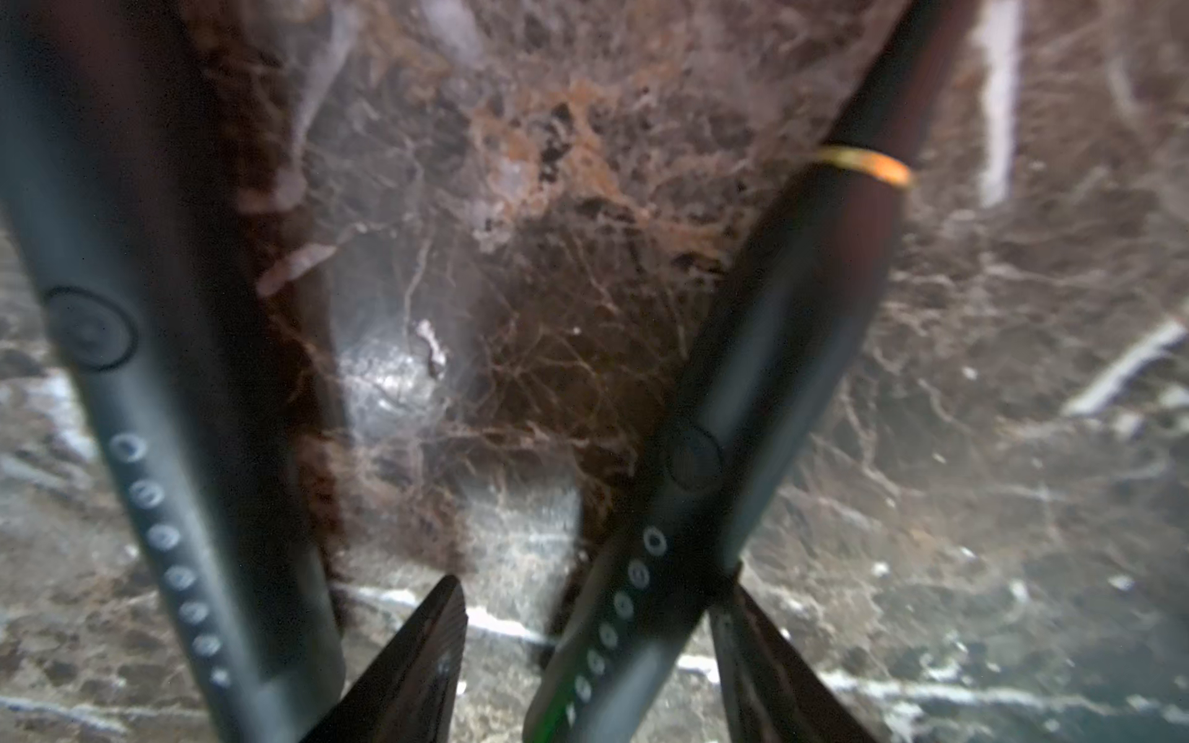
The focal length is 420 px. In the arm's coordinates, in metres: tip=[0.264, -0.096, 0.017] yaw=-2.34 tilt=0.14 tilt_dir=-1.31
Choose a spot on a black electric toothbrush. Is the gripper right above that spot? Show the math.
Black electric toothbrush: pixel (666, 540)
Spot straight below the gripper: (584, 596)
Error right in the image: about 0.013 m
Error up in the image: about 0.025 m
Image right, in the arm's axes = (cos(yaw), sin(yaw)) = (cos(-2.34), sin(-2.34)) = (-0.696, -0.718)
Image up, in the arm's axes = (-sin(yaw), cos(yaw)) = (0.718, -0.696)
Move = error right * image right + error up * image up = 0.013 * (-0.696, -0.718) + 0.025 * (0.718, -0.696) = (0.009, -0.027) m
New position = tip + move = (0.264, -0.096) + (0.009, -0.027) = (0.273, -0.123) m
Length of the move = sqrt(0.009^2 + (-0.027)^2) = 0.028 m
Lined up (within 0.02 m)? 0.028 >= 0.02, so no
